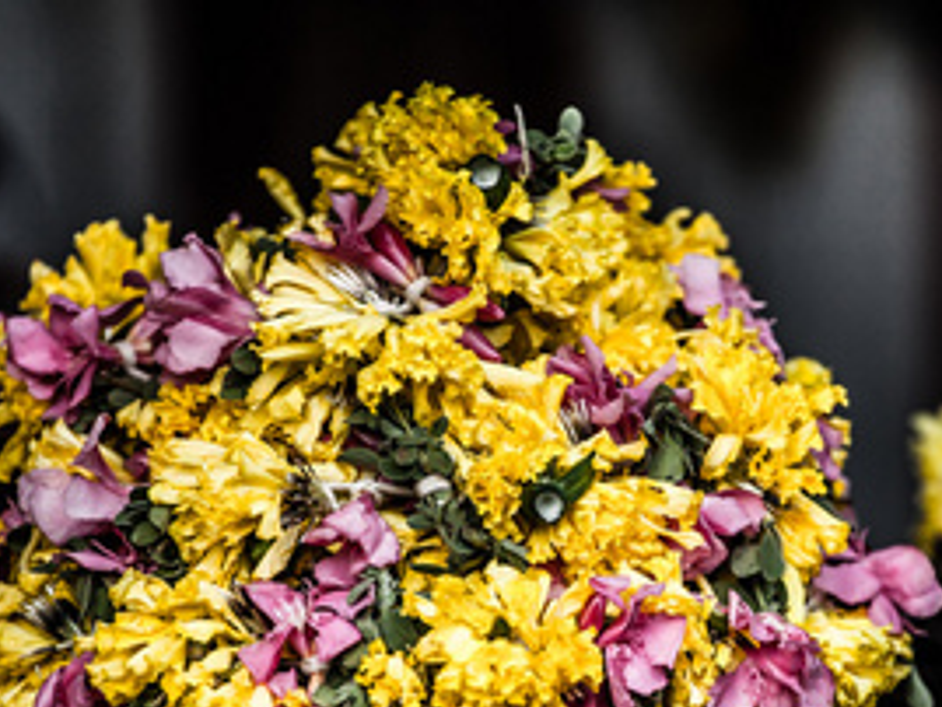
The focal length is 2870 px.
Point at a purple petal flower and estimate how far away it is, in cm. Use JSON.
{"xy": [190, 313], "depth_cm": 95.5}
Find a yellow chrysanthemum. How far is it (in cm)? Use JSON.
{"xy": [5, 649], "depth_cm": 96.8}
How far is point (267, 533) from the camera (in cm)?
92.4
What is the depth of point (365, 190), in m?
0.96
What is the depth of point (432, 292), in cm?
94.4
